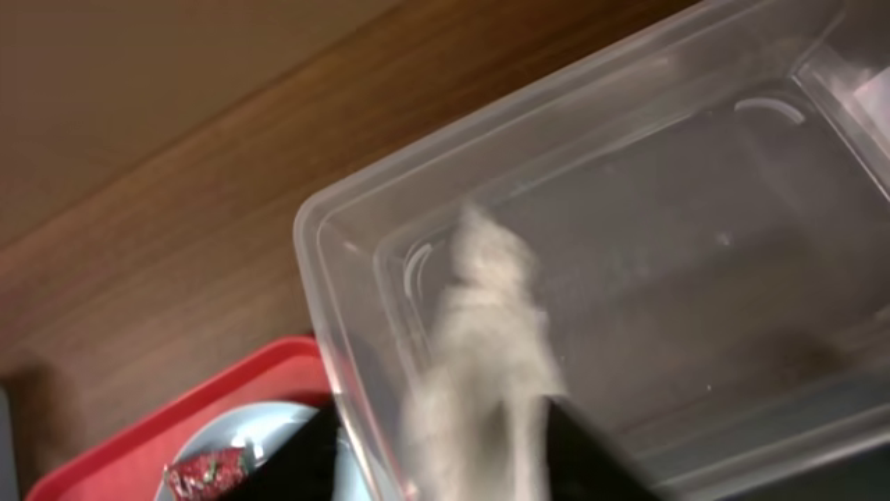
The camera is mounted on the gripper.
* **Euclidean distance to the red snack wrapper at (202, 478) from fingertips:** 0.292 m
